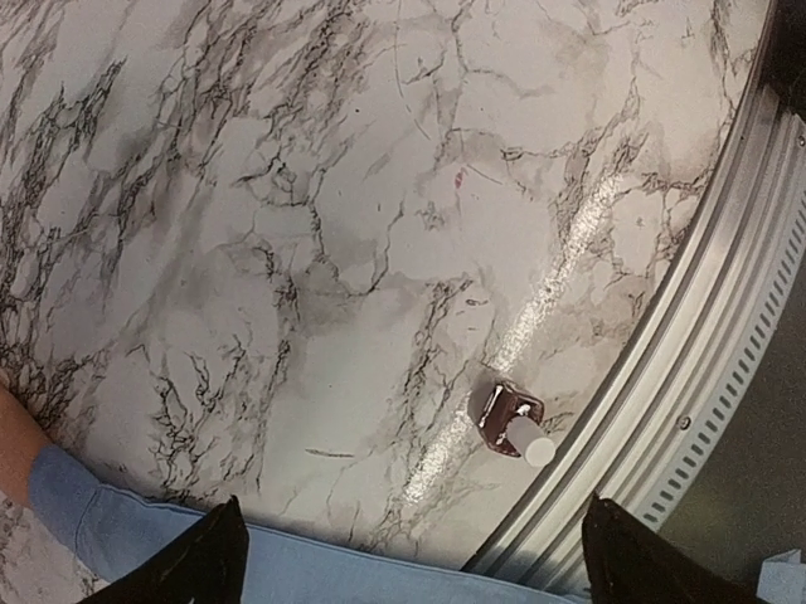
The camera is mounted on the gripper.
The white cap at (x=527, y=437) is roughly 15mm across.
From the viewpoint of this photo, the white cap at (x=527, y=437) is 189mm away.
